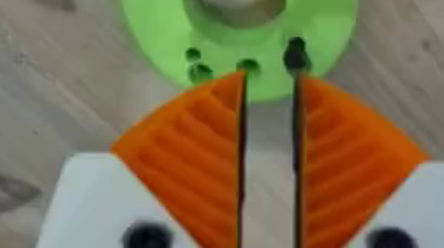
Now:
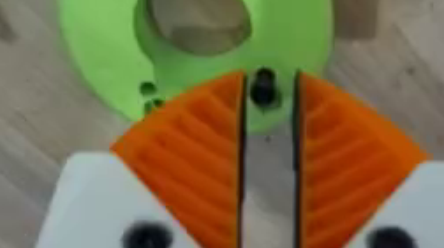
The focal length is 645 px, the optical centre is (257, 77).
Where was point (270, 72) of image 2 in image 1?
[302, 42]
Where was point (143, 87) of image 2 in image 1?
[189, 53]
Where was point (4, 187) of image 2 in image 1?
[59, 145]
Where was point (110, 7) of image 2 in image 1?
out of view
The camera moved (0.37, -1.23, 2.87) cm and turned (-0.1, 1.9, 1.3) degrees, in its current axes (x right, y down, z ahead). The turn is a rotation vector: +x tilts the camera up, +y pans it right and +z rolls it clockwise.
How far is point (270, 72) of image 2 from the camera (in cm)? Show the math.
Match in image 1: (302, 42)
Lens distortion: small
With the camera's turn undone = (302, 42) rotated by (0.1, -1.9, -1.3) degrees = (280, 40)
Parallax in y = 40 - 72 = -32 px
Pixels from centre = 40 - 77 = -37 px
Depth = (focal length * move down - pixels from centre * move ahead) / parallax = (645 * (-1.23) - (-37) * 2.87) / (-32) = (-793.35 - (-106.19)) / (-32) = -687.16 / (-32) = 21.5 cm
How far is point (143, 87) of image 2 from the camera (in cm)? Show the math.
Match in image 1: (189, 53)
Lens distortion: small
With the camera's turn undone = (189, 53) rotated by (0.1, -1.9, -1.3) degrees = (167, 54)
Parallax in y = 54 - 87 = -33 px
Pixels from centre = 54 - 77 = -23 px
Depth = (focal length * move down - pixels from centre * move ahead) / parallax = (645 * (-1.23) - (-23) * 2.87) / (-33) = (-793.35 - (-66.01)) / (-33) = -727.34 / (-33) = 22.0 cm
